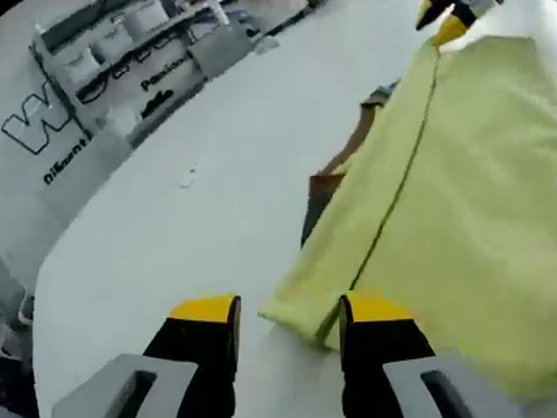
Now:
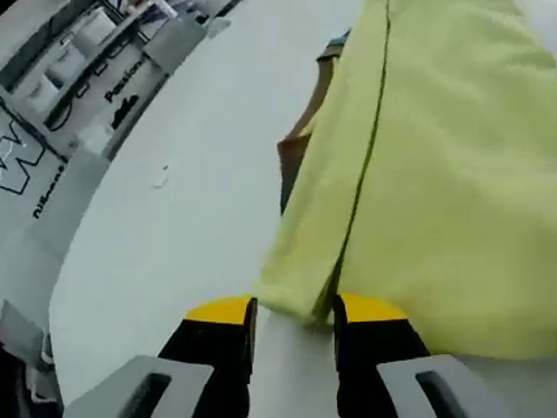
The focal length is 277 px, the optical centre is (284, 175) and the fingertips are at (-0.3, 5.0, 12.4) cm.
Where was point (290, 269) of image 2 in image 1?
[303, 293]
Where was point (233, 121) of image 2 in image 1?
[268, 144]
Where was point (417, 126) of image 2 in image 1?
[441, 189]
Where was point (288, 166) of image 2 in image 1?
[316, 199]
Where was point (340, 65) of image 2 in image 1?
[382, 114]
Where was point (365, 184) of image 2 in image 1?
[383, 234]
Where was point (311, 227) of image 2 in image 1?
[328, 259]
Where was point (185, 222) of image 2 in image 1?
[204, 227]
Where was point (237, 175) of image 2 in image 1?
[264, 196]
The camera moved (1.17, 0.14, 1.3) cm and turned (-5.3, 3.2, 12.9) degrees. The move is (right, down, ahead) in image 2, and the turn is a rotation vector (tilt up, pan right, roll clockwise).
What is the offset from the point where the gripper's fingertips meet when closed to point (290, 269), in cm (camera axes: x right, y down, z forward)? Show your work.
Same point in image 1: (303, 293)
Lens distortion: too large to triangulate
Depth: about 14.7 cm
Right of the camera: about 0.3 cm
Down from the camera: about 5.2 cm
From the fingertips = (right, down, depth) - fingertips = (0.3, 5.2, 14.7) - (-0.3, 5.0, 12.4) = (0.6, 0.2, 2.3) cm
Would the fingertips close on that exact spot? no
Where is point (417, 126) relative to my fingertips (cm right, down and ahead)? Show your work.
Same point in image 1: (441, 189)
Lens distortion: too large to triangulate
Depth: about 15.0 cm
Right of the camera: about 7.9 cm
Down from the camera: about -2.9 cm
From the fingertips = (right, down, depth) - fingertips = (7.9, -2.9, 15.0) - (-0.3, 5.0, 12.4) = (8.2, -7.9, 2.6) cm
Would the fingertips close on that exact spot? no
